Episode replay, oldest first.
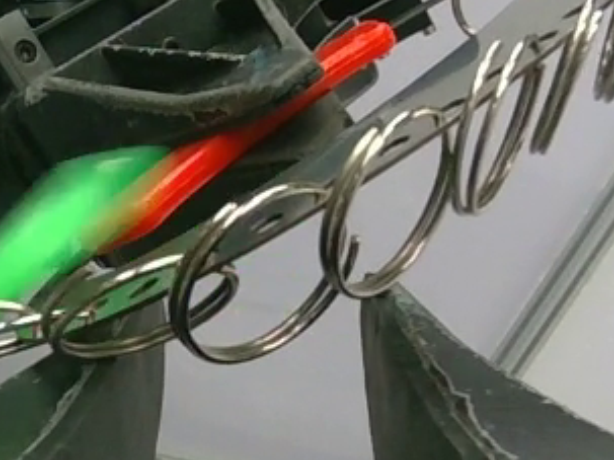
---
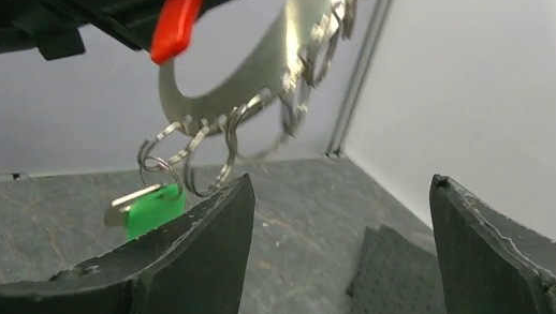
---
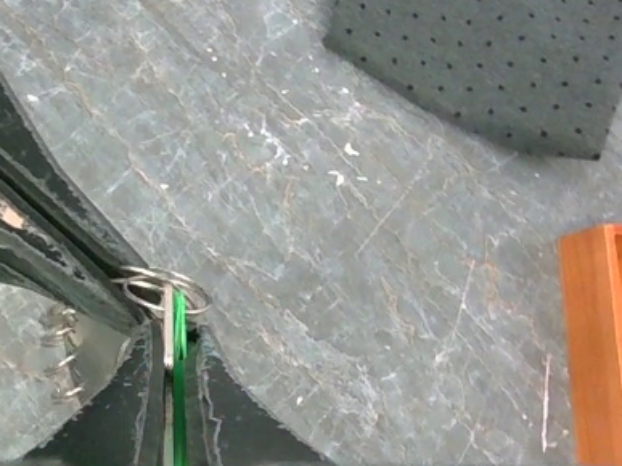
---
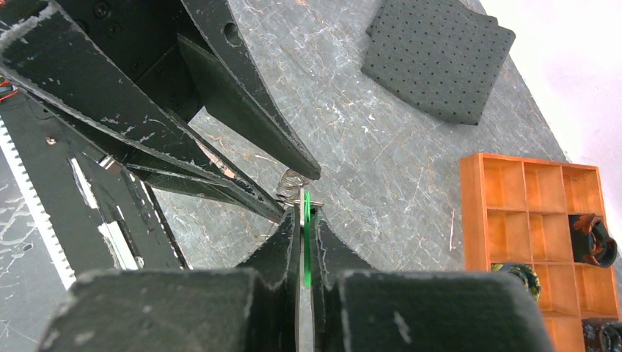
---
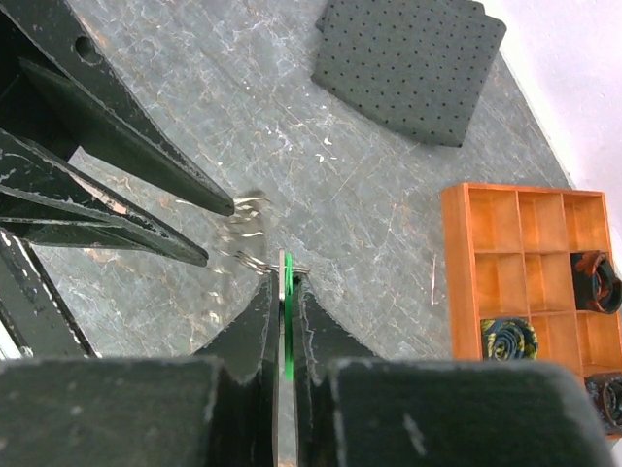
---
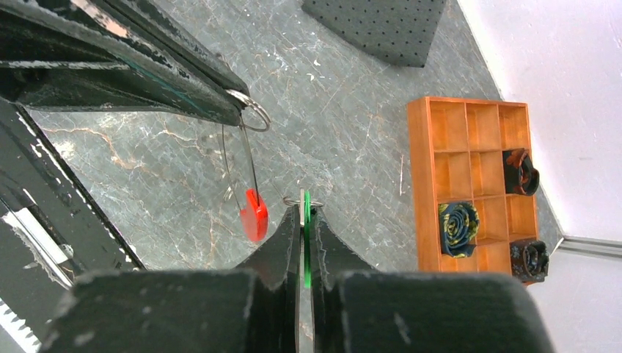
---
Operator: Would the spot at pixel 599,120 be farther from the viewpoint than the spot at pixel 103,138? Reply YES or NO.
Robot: YES
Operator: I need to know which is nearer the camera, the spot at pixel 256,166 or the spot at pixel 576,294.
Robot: the spot at pixel 256,166
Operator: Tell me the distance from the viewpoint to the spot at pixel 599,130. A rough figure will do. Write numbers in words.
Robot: fifty-eight centimetres
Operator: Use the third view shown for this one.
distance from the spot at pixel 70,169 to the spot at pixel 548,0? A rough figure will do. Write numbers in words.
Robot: thirty-nine centimetres
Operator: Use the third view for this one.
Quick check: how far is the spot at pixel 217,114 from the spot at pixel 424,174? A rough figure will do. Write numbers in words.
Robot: sixteen centimetres
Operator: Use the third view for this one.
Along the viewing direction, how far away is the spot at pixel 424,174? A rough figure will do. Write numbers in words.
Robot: fifty-four centimetres
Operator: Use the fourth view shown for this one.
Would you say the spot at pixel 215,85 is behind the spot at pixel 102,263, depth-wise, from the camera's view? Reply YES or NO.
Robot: NO
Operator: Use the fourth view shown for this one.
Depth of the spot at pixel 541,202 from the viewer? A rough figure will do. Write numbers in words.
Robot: fifty-seven centimetres
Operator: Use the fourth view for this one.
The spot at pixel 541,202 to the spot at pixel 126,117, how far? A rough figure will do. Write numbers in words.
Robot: sixty-seven centimetres
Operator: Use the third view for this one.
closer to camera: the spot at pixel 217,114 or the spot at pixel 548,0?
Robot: the spot at pixel 217,114
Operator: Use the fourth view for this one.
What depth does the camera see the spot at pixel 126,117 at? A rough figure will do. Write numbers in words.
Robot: ten centimetres
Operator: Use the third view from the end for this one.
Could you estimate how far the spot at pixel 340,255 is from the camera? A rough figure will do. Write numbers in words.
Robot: nine centimetres
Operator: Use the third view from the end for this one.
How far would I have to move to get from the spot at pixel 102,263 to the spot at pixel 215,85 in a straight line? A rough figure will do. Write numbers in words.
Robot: thirty-six centimetres
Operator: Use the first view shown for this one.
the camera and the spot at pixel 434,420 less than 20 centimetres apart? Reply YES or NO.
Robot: YES
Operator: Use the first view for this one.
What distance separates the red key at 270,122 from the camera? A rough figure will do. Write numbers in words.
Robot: sixteen centimetres
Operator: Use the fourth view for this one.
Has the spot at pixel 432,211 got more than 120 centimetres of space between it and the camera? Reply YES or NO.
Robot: NO
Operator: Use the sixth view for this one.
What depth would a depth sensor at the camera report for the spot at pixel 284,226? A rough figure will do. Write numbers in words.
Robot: eleven centimetres
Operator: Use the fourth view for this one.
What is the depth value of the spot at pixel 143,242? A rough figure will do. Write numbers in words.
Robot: forty-one centimetres
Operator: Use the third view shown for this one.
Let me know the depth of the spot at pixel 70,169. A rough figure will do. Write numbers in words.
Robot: forty-four centimetres
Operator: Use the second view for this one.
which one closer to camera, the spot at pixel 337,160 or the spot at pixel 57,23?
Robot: the spot at pixel 57,23
